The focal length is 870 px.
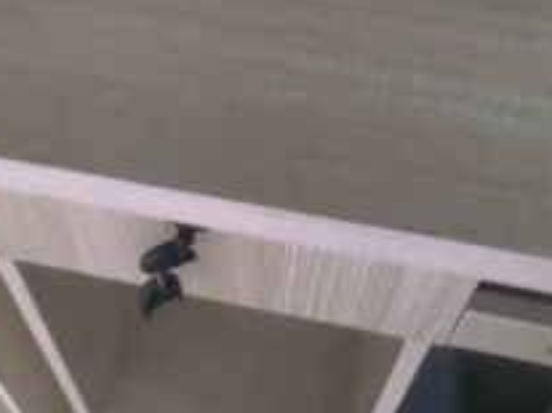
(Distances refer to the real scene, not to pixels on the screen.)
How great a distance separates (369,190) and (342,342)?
2.085 feet

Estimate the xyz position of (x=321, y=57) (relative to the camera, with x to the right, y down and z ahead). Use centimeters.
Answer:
(2.1, -7.4, 43.7)

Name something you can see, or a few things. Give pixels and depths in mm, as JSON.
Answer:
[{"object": "drawer lock", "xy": [169, 267], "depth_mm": 447}]

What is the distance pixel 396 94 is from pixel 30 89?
178mm

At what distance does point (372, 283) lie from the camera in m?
0.47

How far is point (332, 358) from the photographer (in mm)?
1002

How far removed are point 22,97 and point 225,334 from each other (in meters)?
0.63

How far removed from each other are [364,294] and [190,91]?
0.15 metres

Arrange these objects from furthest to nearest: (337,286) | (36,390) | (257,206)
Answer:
(36,390), (337,286), (257,206)

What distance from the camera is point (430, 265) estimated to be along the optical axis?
0.41 meters

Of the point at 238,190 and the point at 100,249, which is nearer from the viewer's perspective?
the point at 238,190

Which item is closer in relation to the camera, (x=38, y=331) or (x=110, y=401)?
(x=38, y=331)

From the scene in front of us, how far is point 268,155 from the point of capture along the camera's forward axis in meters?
0.41

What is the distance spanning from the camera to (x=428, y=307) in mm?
487

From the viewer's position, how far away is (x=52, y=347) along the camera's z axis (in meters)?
0.73

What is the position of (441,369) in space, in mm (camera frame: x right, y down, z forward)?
(203, 206, 1133)

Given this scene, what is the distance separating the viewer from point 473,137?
0.42 metres

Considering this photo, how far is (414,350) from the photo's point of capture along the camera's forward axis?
0.59m
